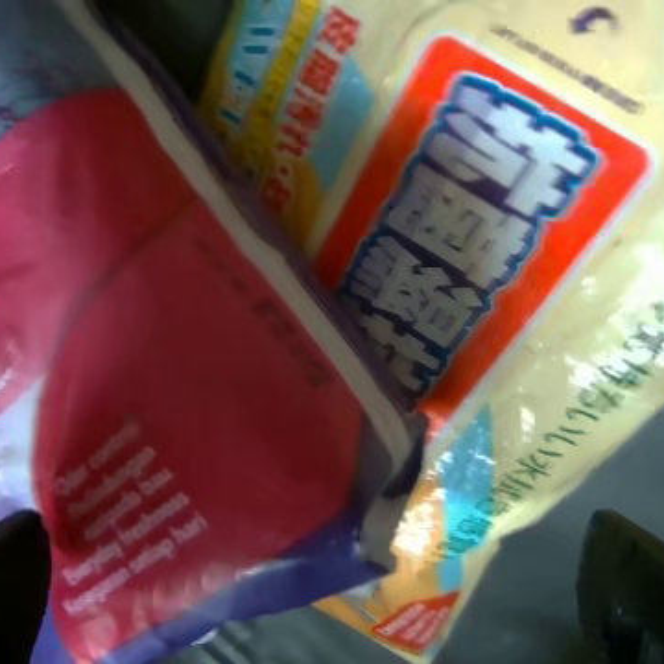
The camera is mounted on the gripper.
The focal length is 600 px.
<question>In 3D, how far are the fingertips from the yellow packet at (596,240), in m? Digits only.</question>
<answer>0.075</answer>
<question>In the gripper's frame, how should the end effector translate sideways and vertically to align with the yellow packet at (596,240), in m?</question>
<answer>0.054 to the right, 0.040 up</answer>
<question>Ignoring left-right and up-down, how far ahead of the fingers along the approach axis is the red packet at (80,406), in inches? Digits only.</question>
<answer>0.3</answer>
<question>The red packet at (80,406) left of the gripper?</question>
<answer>Yes.</answer>
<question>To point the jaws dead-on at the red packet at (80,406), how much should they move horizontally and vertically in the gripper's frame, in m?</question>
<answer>0.034 to the left, 0.022 up</answer>
